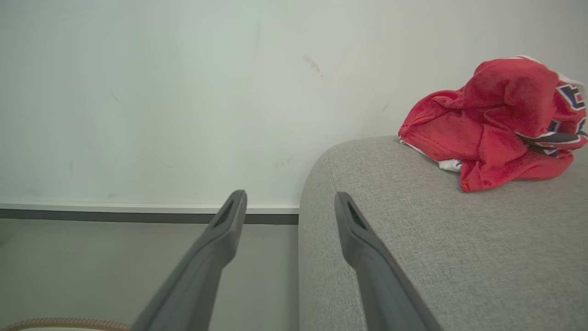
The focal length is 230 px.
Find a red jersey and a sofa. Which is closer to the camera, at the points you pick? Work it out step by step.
Red jersey: pixel (496, 120), depth ≈ 22.3 cm
Sofa: pixel (413, 257), depth ≈ 17.2 cm
Compare the depths: 17.2 < 22.3
Answer: sofa
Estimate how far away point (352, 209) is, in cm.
9.4
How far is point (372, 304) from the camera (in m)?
0.064
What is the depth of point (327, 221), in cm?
25.3
